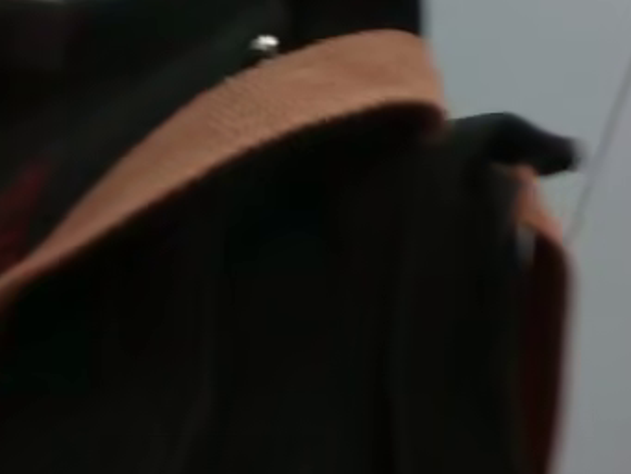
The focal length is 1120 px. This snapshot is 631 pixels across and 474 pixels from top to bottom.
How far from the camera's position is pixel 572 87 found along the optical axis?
0.710 m

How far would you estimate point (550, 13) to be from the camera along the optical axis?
2.442 ft

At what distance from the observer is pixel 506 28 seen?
769mm

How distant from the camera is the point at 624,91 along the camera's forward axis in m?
0.680

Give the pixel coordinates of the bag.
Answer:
(198, 360)

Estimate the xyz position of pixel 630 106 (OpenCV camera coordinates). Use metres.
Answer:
(0.189, -0.079, 0.674)

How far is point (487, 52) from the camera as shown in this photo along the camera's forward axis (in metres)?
0.773

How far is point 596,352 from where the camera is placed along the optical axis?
62.8cm

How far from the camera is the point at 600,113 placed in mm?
688

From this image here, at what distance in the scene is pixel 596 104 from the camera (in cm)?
69.2

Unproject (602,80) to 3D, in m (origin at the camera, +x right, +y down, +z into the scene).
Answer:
(0.178, -0.097, 0.696)
